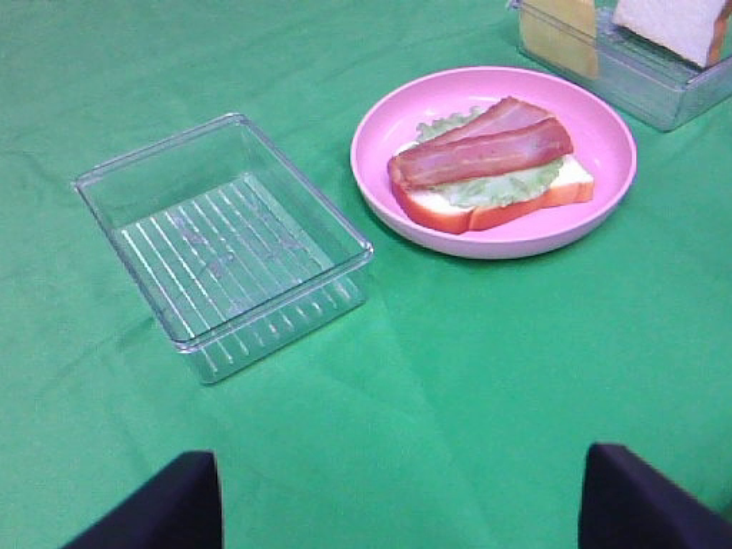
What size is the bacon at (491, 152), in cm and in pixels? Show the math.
Real size: about 13.6 cm
Edges: (388, 174), (567, 136)
Size in pixels = sqrt((567 - 388)^2 + (174 - 136)^2) = 183 px
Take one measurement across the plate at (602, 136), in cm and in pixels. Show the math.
Real size: about 20.6 cm
Edges: (350, 162), (635, 162)
Size in pixels = 635 - 350 = 285 px
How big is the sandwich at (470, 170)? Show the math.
Real size: about 13.8 cm
Edges: (392, 192), (571, 142)
Size in pixels = sqrt((571 - 392)^2 + (192 - 142)^2) = 186 px
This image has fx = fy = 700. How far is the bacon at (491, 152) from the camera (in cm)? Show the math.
Distance = focal length * real size / size in pixels = 700 * 13.6 / 183 = 52.0 cm
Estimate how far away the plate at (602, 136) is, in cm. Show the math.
Distance = focal length * real size / size in pixels = 700 * 20.6 / 285 = 50.6 cm
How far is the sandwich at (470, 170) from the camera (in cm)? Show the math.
Distance = focal length * real size / size in pixels = 700 * 13.8 / 186 = 51.9 cm
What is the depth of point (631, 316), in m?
0.457
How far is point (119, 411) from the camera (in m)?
0.426
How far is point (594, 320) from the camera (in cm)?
45.6
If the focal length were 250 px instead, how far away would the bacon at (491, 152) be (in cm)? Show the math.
Distance = focal length * real size / size in pixels = 250 * 13.6 / 183 = 18.6 cm
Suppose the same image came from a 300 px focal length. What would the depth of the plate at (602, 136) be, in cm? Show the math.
Distance = focal length * real size / size in pixels = 300 * 20.6 / 285 = 21.7 cm
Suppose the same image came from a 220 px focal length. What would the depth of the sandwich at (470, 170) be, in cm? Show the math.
Distance = focal length * real size / size in pixels = 220 * 13.8 / 186 = 16.3 cm
